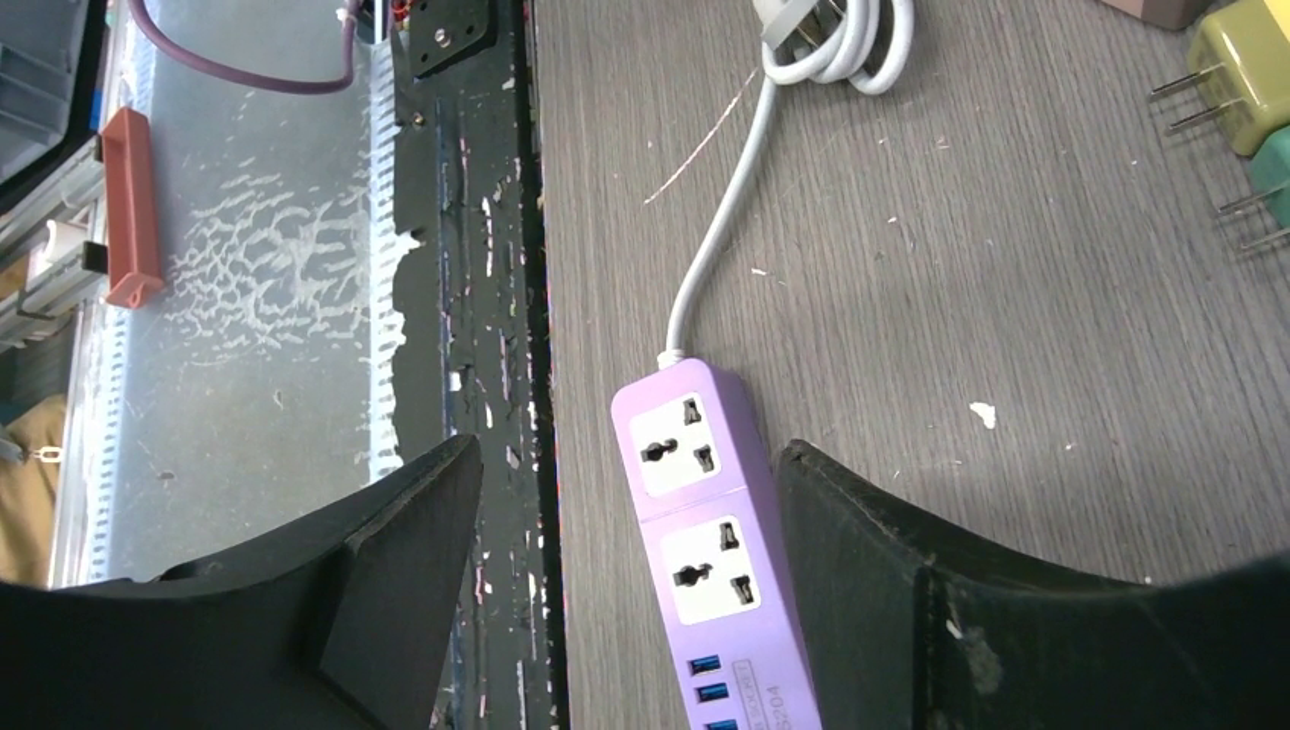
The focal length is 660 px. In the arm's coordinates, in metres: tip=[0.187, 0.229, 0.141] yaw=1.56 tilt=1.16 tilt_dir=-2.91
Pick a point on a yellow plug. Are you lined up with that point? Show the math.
Yellow plug: pixel (1239, 57)
Going straight down, the gripper lands at: (789, 482)
Gap right in the image ≈ 0.149 m
Gap up in the image ≈ 0.116 m
Image right, in the arm's axes = (cos(yaw), sin(yaw)) = (cos(1.56), sin(1.56)) = (0.011, 1.000)
Image up, in the arm's axes = (-sin(yaw), cos(yaw)) = (-1.000, 0.011)
Move = gap right * image right + gap up * image up = 0.149 * (0.011, 1.000) + 0.116 * (-1.000, 0.011) = (-0.114, 0.150) m
Goal = tip + move = (0.187, 0.229) + (-0.114, 0.150) = (0.073, 0.379) m
Length of the move = sqrt((-0.114)^2 + 0.150^2) = 0.188 m
Lined up (within 0.02 m)? 0.188 >= 0.02, so no
